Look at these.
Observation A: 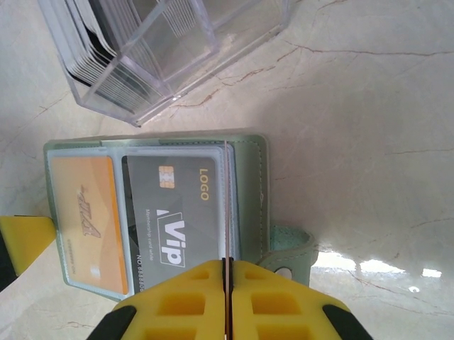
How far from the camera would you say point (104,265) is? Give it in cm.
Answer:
17.2 cm.
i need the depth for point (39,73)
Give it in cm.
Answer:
18.5 cm.
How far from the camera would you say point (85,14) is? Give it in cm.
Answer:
8.5 cm.
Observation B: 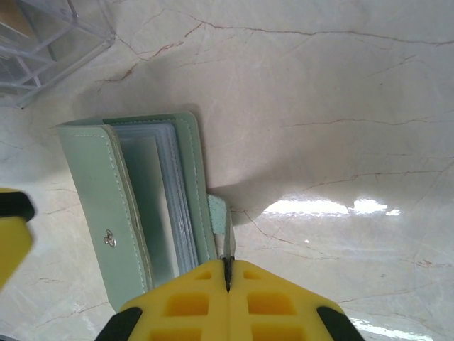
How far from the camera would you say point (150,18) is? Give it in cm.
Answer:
12.4 cm.
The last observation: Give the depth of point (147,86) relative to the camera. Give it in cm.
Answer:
13.6 cm.
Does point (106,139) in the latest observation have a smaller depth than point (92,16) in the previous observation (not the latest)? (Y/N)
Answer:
N.
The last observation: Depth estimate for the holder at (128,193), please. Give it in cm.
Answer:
11.0 cm.
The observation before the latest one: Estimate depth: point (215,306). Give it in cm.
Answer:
6.3 cm.
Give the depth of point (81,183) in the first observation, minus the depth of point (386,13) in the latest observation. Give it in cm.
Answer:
7.8 cm.
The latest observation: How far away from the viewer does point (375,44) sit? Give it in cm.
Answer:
9.5 cm.
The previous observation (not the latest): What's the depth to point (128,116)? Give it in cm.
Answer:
14.1 cm.
